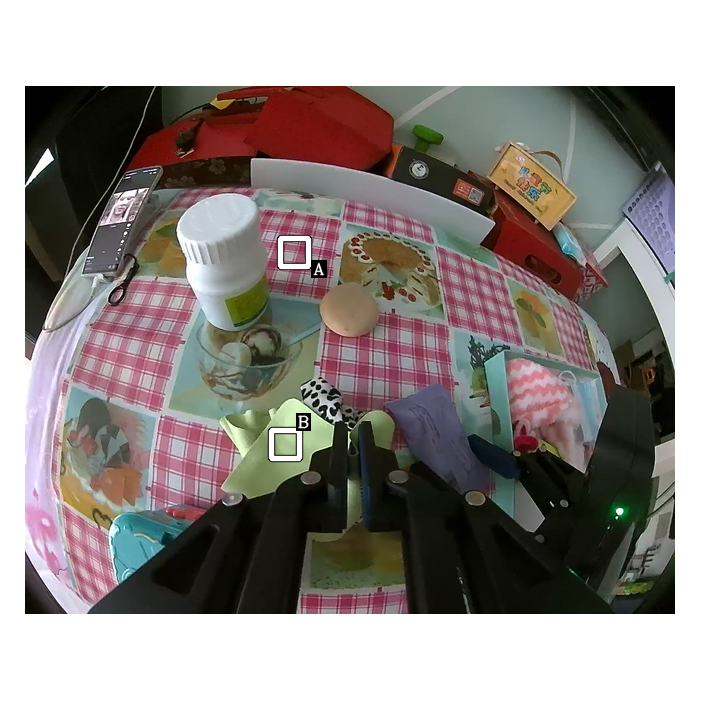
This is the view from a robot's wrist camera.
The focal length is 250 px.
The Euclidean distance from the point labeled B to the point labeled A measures 18.5 cm.
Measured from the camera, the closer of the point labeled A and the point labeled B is the point labeled B.
